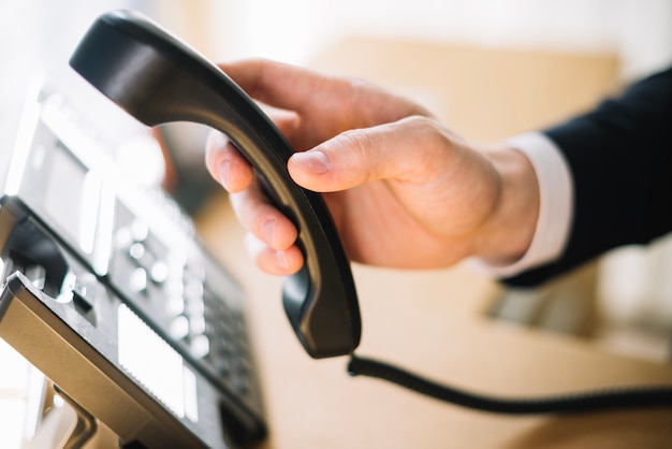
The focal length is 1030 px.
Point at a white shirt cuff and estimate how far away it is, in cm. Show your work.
Location: (548, 206)
Edges: (528, 269), (554, 144)
Span in pixels = √((554 − 528)² + (269 − 144)²) = 128 px
Physical span ≈ 7.5 cm
Depth = focal length × physical span / span in pixels = 1030 × 7.5 / 128 = 60.4 cm
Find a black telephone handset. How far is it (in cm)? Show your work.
Location: (234, 114)
Edges: (112, 14), (360, 333)
Span in pixels = √((360 − 112)² + (333 − 14)²) = 404 px
Physical span ≈ 17.7 cm
Depth = focal length × physical span / span in pixels = 1030 × 17.7 / 404 = 45.1 cm
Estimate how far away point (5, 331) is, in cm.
41.4
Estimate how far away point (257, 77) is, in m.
0.521
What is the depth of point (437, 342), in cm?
61.2
